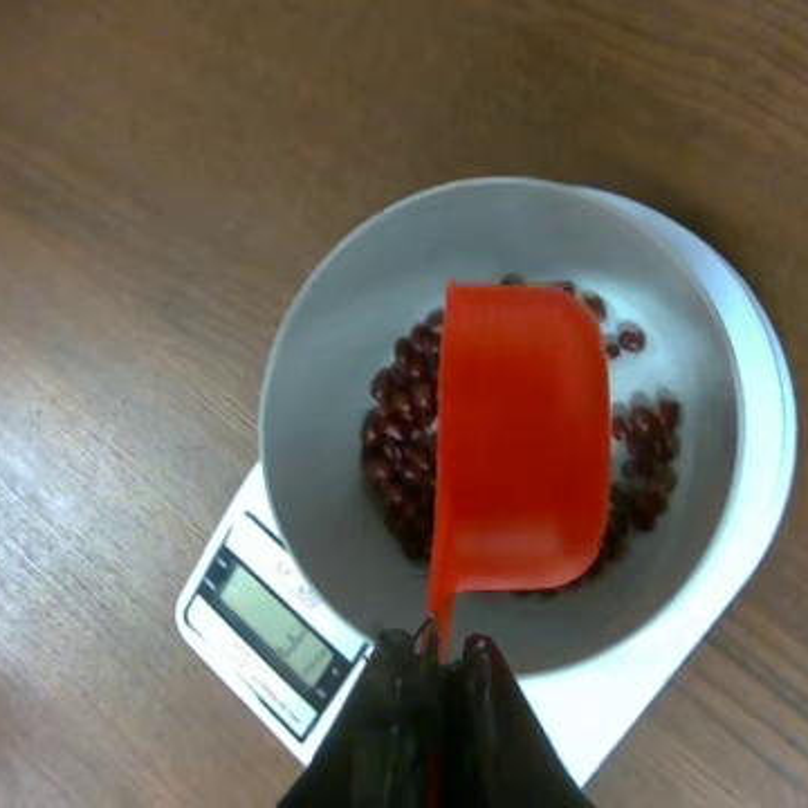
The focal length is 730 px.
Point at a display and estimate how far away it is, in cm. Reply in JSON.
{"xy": [263, 613], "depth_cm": 26.6}
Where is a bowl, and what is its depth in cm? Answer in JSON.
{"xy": [479, 227], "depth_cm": 19.4}
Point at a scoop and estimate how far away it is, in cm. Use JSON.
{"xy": [524, 450], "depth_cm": 10.1}
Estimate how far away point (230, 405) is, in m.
0.301
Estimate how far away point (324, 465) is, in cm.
20.6
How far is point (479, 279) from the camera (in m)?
0.214
